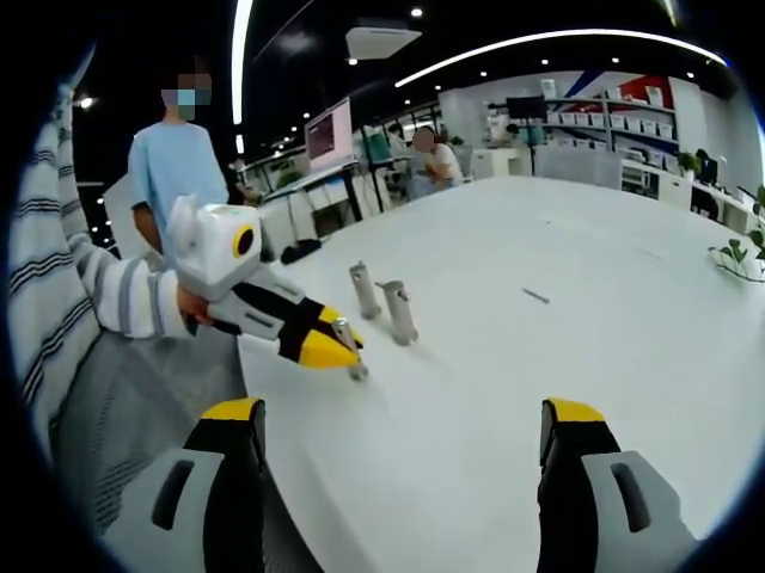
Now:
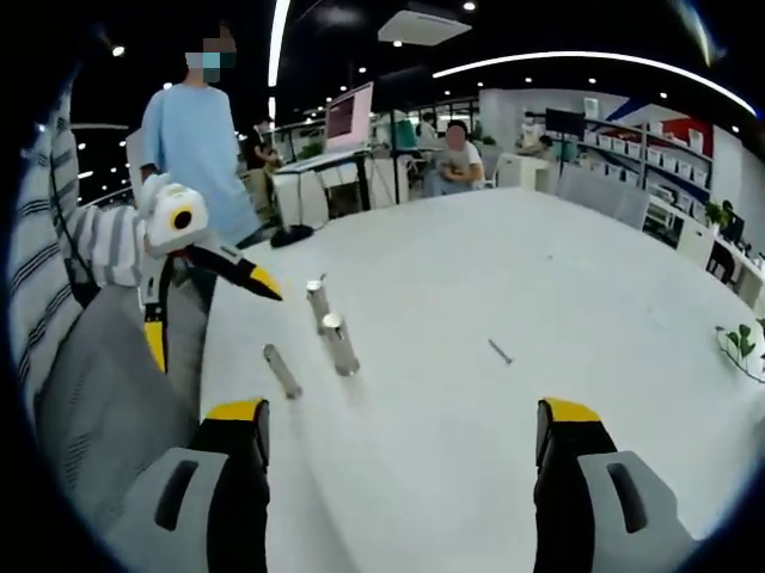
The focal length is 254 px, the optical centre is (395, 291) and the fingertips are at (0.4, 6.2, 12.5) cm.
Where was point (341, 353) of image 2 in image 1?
[400, 324]
